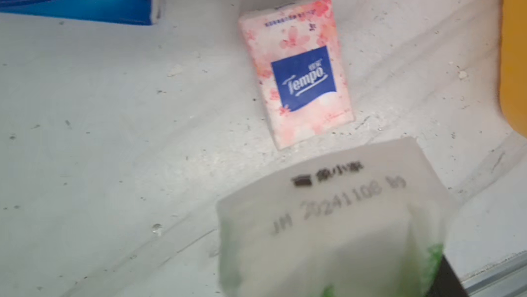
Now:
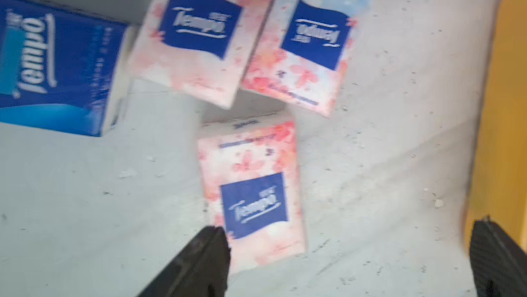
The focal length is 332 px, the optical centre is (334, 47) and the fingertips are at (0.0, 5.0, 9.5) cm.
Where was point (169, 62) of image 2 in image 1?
out of view
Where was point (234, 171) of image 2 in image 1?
[283, 48]
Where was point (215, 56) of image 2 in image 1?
out of view
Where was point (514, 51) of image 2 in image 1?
out of view
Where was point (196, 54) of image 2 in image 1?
out of view
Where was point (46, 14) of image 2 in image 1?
out of view
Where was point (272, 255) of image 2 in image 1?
[326, 123]
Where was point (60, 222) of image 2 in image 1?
[122, 122]
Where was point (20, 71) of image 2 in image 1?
out of view
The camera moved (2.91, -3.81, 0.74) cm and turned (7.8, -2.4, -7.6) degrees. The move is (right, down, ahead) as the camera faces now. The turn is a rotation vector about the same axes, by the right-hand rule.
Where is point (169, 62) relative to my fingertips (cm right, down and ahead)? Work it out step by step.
Match in image 1: out of view, so can't triangulate
Depth by eye ≈ 15.5 cm
Right of the camera = (x - centre x) × depth / focal length = (169 - 334) × 15.5 / 332 = -7.7 cm
Down from the camera = (y - centre y) × depth / focal length = (62 - 47) × 15.5 / 332 = 0.7 cm
From the fingertips = (right, down, depth) - fingertips = (-7.7, 0.7, 15.5) - (0.0, 5.0, 9.5) = (-7.7, -4.3, 6.0) cm
Would the fingertips close on that exact spot? no
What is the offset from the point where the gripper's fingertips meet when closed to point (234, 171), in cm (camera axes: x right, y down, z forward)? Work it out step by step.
Match in image 1: (283, 48)
Lens distortion: small, but non-square pixels can throw off triangulation
Depth by eye ≈ 16.8 cm
Right of the camera ≈ -5.1 cm
Down from the camera ≈ 5.9 cm
From the fingertips = (right, down, depth) - fingertips = (-5.1, 5.9, 16.8) - (0.0, 5.0, 9.5) = (-5.1, 0.9, 7.3) cm
Would the fingertips close on that exact spot? no
